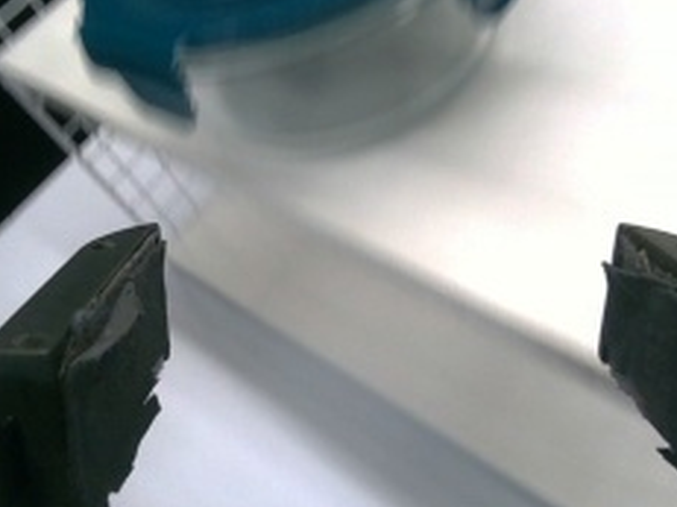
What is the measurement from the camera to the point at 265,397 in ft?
1.34

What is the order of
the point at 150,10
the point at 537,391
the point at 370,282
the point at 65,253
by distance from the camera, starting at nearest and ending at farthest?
the point at 150,10
the point at 537,391
the point at 370,282
the point at 65,253

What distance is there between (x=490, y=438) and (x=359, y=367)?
0.09 m

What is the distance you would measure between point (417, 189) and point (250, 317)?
26.8cm

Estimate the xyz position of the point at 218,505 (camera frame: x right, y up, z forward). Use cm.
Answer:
(-7.1, -14.8, 38.0)

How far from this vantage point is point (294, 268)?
436 mm

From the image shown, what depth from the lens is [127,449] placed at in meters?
0.08

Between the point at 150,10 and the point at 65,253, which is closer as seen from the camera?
the point at 150,10

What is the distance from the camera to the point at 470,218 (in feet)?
0.61

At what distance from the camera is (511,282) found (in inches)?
6.78

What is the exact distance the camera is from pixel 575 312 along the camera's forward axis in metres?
0.16

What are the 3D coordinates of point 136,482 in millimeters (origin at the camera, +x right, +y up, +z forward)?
(-127, -144, 404)

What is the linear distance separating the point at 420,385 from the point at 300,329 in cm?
8.8

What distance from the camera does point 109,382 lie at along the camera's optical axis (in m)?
0.08

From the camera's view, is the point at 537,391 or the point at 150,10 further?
the point at 537,391

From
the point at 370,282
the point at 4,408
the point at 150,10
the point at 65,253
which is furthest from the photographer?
the point at 65,253

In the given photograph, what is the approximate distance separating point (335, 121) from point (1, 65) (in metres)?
0.24

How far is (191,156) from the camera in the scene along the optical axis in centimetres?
24.1

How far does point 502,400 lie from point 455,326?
5.1 centimetres

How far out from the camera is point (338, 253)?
1.414ft

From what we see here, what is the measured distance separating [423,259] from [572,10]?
0.372ft

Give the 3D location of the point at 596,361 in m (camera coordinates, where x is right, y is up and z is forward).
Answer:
(0.062, -0.026, 0.155)
